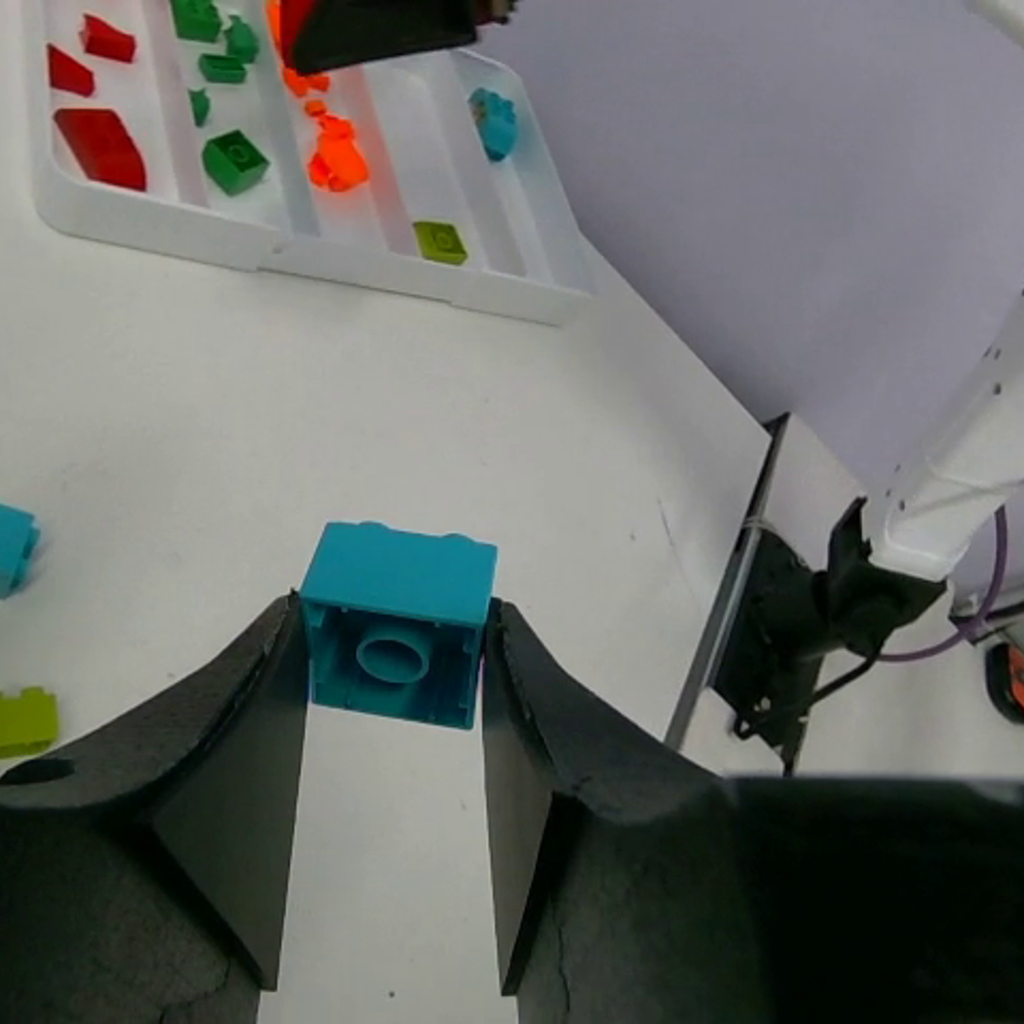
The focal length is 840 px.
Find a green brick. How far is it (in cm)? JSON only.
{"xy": [231, 158], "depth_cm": 54.7}
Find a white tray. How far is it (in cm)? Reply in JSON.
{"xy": [525, 267], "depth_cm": 68.0}
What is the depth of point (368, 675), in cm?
15.4
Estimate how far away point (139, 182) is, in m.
0.514
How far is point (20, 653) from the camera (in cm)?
37.6
